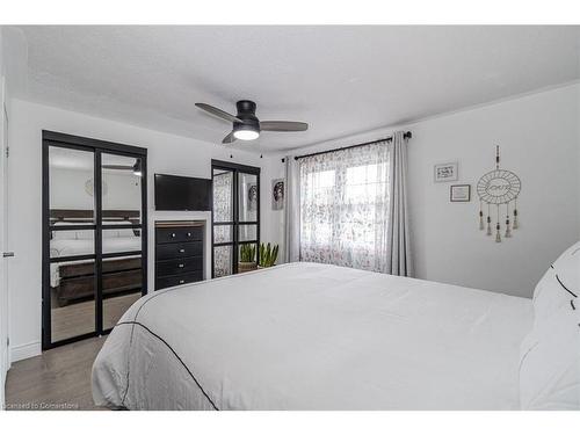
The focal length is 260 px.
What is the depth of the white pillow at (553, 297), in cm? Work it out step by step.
Edges: (551, 266), (579, 327)
Actual size ≈ 31.2 cm
Size in the image = √((579 − 551)² + (327 − 266)²) = 67 px
Depth = focal length × actual size ÷ size in the image = 260 × 31.2 ÷ 67 = 121.1 cm
